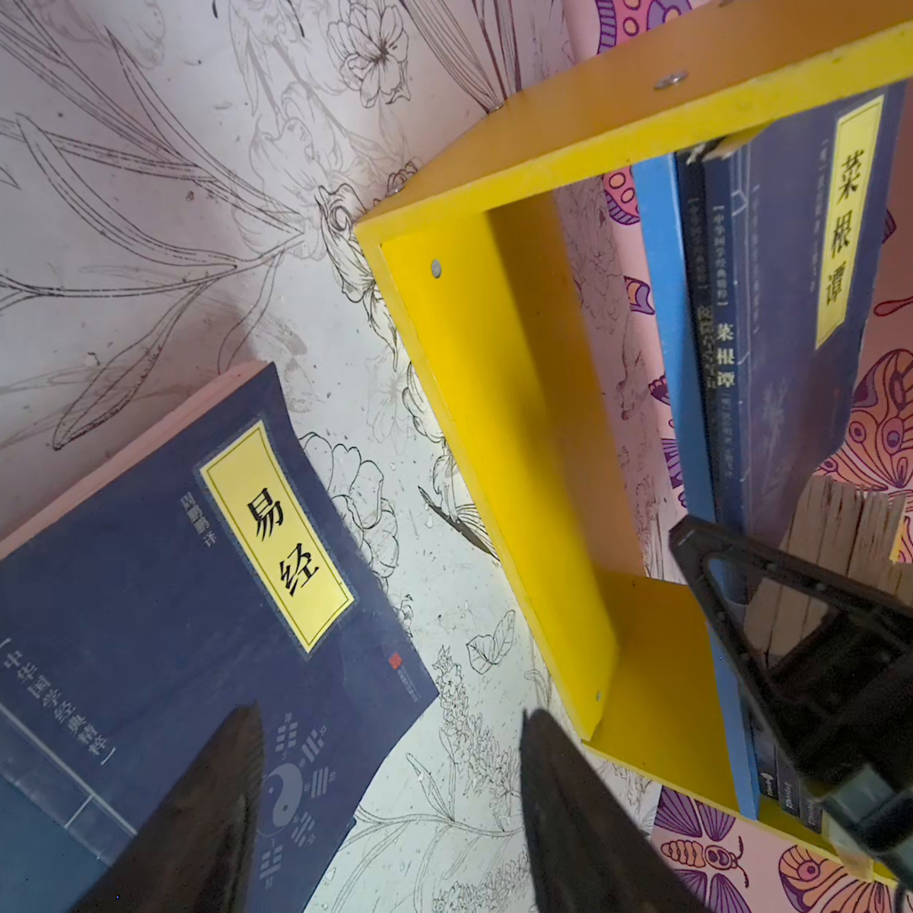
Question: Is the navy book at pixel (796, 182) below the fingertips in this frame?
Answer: No.

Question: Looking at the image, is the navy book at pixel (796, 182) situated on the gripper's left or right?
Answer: Right, I think.

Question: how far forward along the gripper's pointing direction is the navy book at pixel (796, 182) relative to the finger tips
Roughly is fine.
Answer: Looks like 14 cm.

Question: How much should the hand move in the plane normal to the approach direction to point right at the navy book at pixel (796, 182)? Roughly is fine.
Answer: Move 15 cm right and 8 cm up.

